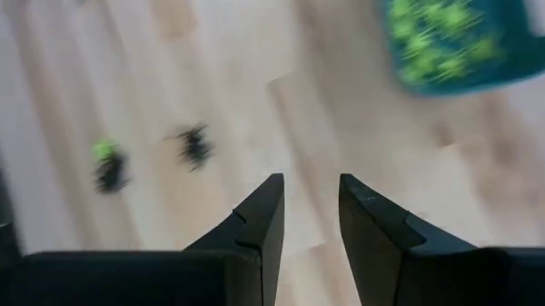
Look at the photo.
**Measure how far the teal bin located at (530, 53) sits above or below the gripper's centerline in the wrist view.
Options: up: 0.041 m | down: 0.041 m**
up: 0.041 m

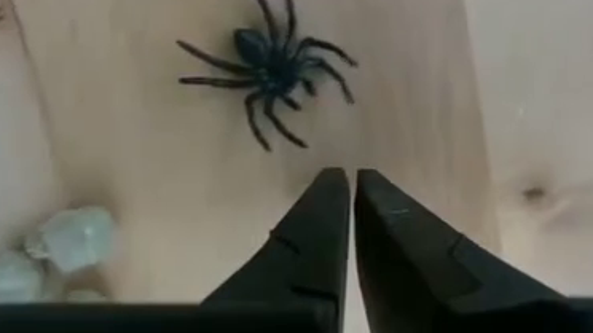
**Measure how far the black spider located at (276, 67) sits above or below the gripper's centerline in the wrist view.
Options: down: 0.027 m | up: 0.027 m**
up: 0.027 m

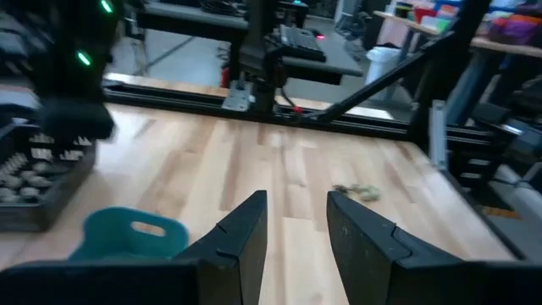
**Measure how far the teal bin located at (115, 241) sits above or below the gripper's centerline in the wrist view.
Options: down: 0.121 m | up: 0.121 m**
down: 0.121 m

